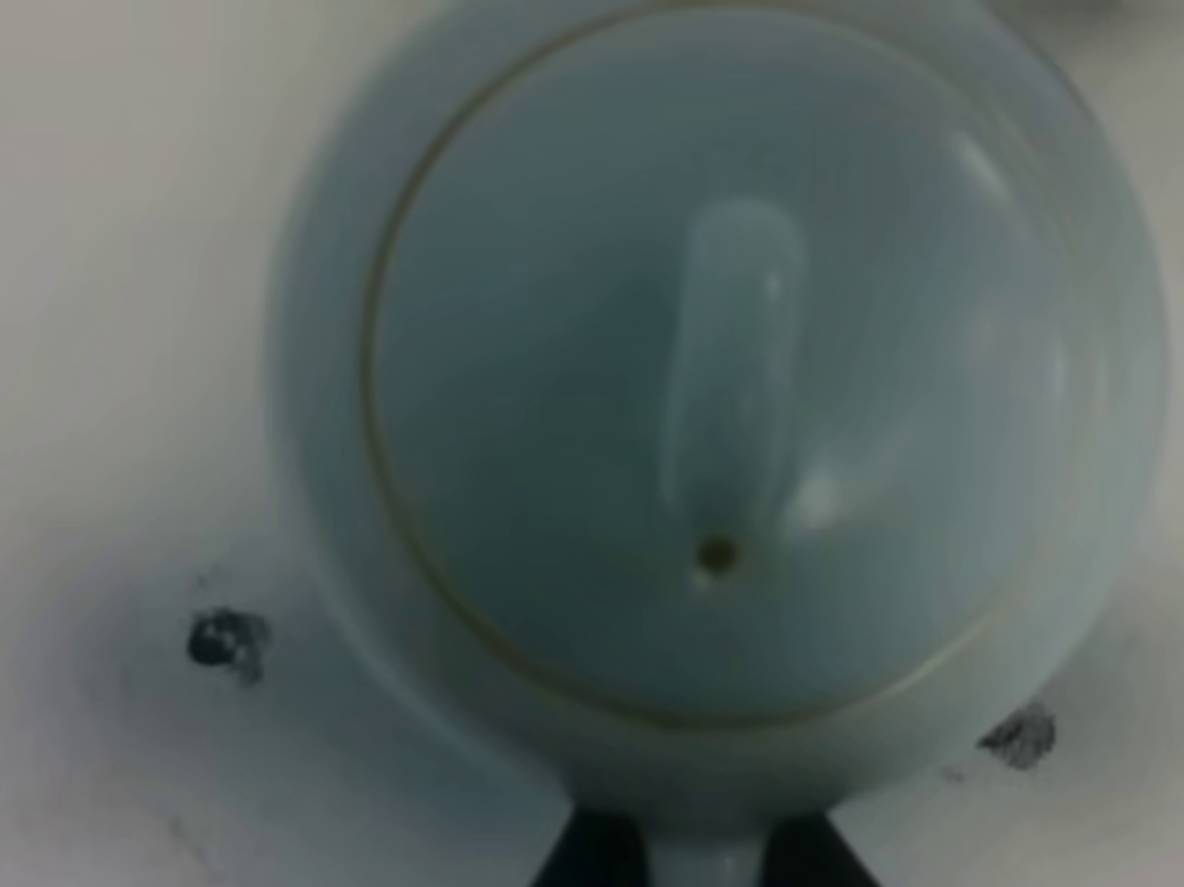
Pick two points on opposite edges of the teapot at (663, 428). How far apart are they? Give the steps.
True size ≈ 12.0 cm
Edge pixels: (405, 702), (1029, 43)
Apparent size = √((1029 − 405)² + (702 − 43)²) = 908 px
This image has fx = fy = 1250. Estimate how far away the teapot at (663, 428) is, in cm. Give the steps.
Distance from the camera = focal length × true size ÷ apparent size = 1250 × 12.0 ÷ 908 = 16.5 cm
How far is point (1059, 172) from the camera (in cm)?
16.6
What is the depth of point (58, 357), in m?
0.174
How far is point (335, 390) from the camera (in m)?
0.164
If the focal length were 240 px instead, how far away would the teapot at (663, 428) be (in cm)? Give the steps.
Distance from the camera = focal length × true size ÷ apparent size = 240 × 12.0 ÷ 908 = 3.2 cm
